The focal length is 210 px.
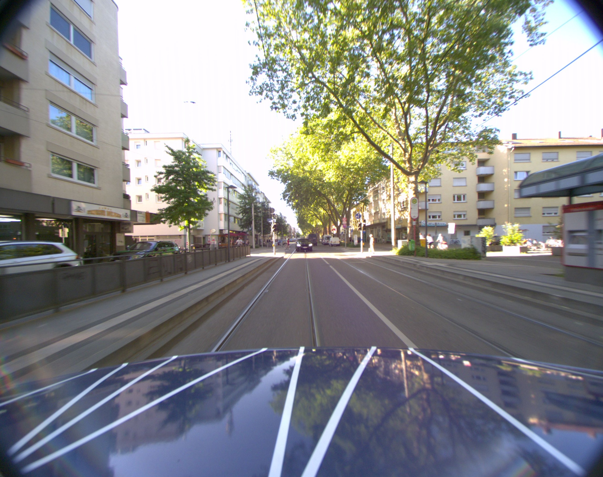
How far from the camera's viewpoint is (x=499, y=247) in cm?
1905

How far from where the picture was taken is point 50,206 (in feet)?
32.3

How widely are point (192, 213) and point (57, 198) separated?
713 cm

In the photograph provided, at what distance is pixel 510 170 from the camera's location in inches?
1239

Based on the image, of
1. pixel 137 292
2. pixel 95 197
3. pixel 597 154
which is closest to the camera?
pixel 137 292

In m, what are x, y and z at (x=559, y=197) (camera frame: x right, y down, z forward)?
(5.81, -0.97, 4.79)

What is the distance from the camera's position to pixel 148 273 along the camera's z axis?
6.28 m

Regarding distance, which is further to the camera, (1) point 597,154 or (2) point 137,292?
(1) point 597,154

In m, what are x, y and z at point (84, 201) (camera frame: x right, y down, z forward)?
(-13.40, -2.40, 13.02)

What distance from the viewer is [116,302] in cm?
507

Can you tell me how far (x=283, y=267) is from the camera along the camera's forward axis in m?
12.8

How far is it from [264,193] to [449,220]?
54716mm

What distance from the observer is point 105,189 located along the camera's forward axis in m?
14.4

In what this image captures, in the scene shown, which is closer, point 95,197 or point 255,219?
point 95,197

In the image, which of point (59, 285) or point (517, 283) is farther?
point (517, 283)

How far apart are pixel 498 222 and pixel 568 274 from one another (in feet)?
121

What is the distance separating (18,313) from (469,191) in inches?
1774

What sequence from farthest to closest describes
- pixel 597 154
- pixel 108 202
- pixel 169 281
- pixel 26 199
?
pixel 597 154, pixel 108 202, pixel 26 199, pixel 169 281

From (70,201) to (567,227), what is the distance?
70.1 ft

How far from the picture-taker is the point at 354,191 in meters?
31.6

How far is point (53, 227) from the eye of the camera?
13.6 metres

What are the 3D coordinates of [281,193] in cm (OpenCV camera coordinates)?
(-435, -959, 4306)

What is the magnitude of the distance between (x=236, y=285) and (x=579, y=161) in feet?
170
